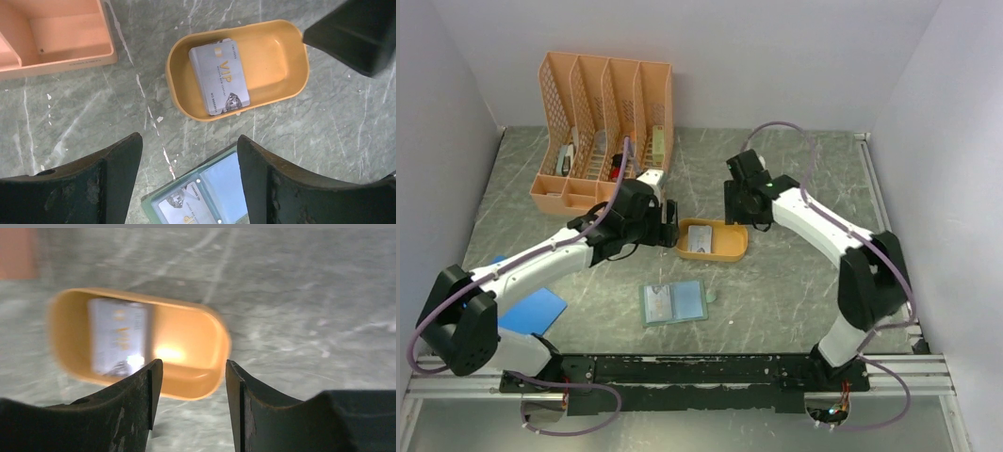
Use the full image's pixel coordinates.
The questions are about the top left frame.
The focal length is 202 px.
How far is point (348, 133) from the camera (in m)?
0.35
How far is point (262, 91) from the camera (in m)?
0.30
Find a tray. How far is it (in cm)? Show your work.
Position in the image: (175, 88)
Opposite edges: (168, 83), (308, 58)
Span in pixels = √((308 − 168)² + (83 − 58)²) = 142 px
Actual span ≈ 19.2 cm
Distance from the camera = focal length × actual span / span in pixels = 202 × 19.2 / 142 = 27.3 cm
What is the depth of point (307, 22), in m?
0.32
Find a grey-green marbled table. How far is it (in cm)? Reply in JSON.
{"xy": [70, 116], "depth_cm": 23.6}
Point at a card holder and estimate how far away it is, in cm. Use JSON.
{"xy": [205, 196], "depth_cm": 27.5}
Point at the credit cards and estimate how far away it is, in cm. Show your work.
Position in the image: (218, 77)
Opposite edges: (211, 43), (229, 110)
Span in pixels = √((229 − 211)² + (110 − 43)²) = 69 px
Actual span ≈ 8.6 cm
Distance from the camera = focal length × actual span / span in pixels = 202 × 8.6 / 69 = 25.2 cm
